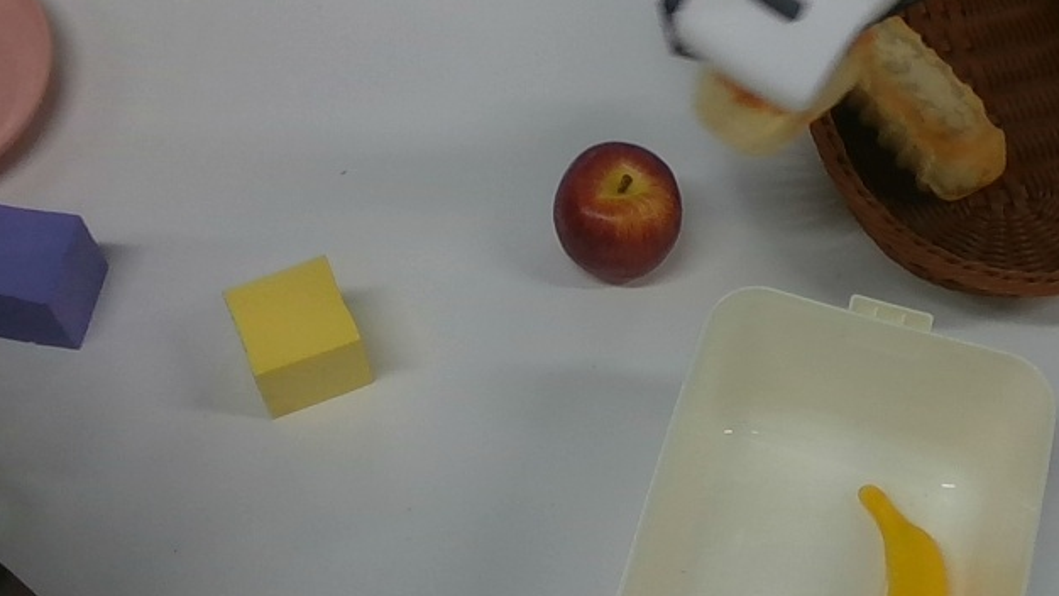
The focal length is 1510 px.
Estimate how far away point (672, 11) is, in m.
0.72
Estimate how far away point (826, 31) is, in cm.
59.2
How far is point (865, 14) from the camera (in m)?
0.59
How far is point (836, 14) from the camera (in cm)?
59.1
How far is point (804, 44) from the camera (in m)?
0.59
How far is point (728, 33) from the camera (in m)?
0.59
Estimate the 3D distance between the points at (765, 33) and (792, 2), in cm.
1.6
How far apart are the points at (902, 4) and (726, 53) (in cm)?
17.3
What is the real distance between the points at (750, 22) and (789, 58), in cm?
2.1
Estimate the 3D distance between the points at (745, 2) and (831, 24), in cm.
3.5
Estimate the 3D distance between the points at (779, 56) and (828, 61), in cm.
1.9
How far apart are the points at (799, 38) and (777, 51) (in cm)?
1.0
